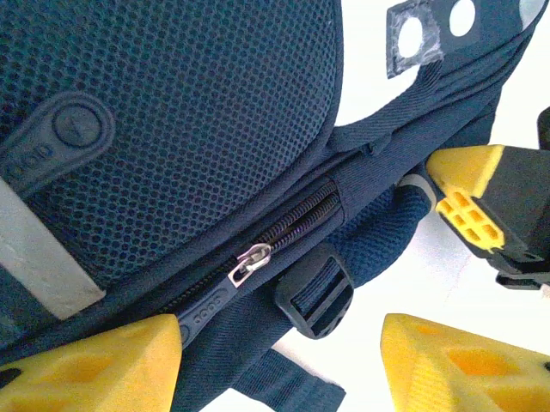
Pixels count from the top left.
Query: Comparing closeness to the camera, which of these claims is a mistake: the navy strap near 276,381 is nearer or the zipper near 195,306 is nearer?
Result: the navy strap is nearer
Query: Counting pixel rows from the top of the image, which of the navy strap near 276,381 or the zipper near 195,306 has the lower row index?
Result: the zipper
Query: With depth measured from the camera, does `depth(the zipper near 195,306) > depth(the navy strap near 276,381)` hold?
Result: no
